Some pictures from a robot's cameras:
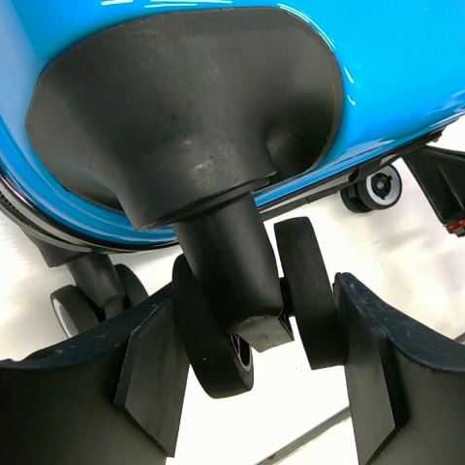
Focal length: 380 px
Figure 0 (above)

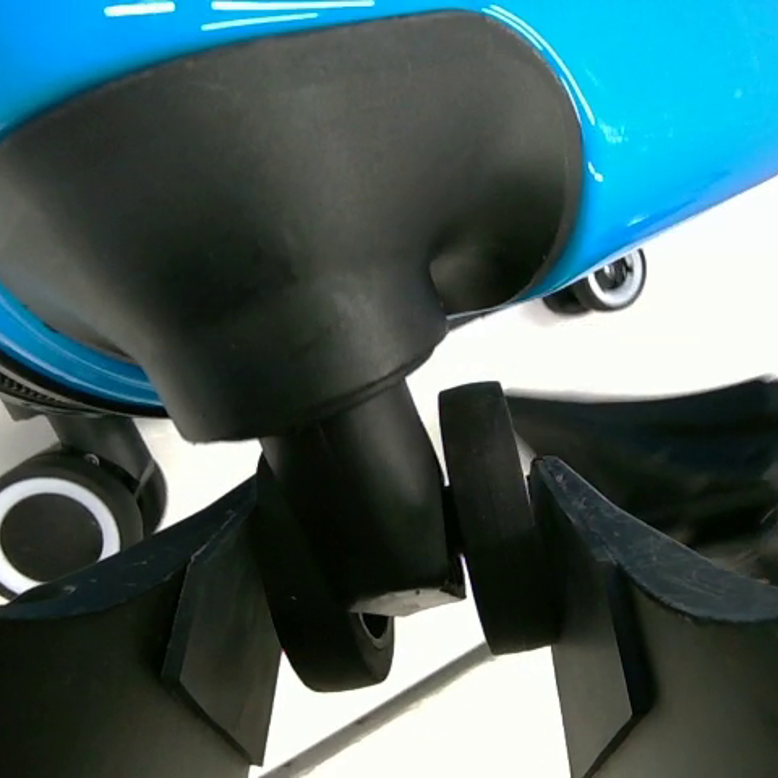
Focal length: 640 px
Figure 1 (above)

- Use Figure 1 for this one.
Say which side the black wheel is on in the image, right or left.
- right
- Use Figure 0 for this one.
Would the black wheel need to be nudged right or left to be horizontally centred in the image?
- left
